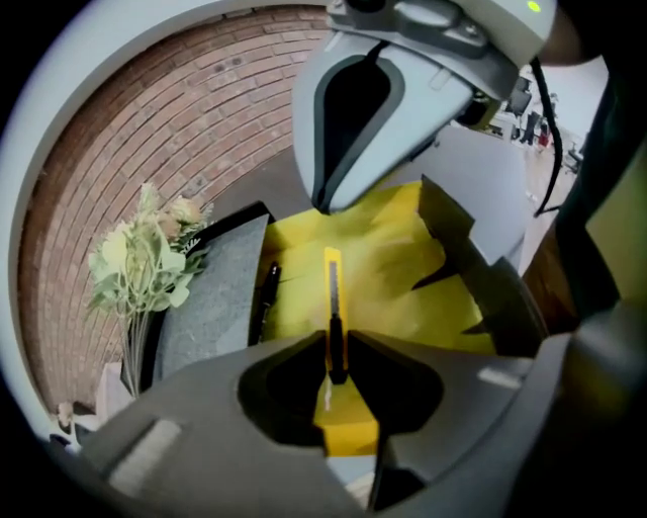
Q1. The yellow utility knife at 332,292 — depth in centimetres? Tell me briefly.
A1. About 13.4cm.

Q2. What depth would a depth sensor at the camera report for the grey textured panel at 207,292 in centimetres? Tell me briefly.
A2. About 12.0cm.

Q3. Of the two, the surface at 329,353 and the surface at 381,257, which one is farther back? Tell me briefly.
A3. The more distant is the surface at 381,257.

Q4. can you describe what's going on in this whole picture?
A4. a gripper at the bottom of the view is holding a slim yellow and black tool over a yellow surface, with another white and grey robot gripper reaching in from above. there's a bunch of pale flowers on the left in front of a curved-looking brick wall. some clutter is visible in the background on the right.

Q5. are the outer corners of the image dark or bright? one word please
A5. dark

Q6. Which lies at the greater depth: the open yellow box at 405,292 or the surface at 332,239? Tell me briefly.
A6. The surface at 332,239 is the farther one.

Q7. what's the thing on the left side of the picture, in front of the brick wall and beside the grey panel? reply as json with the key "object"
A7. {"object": "bunch of flowers"}

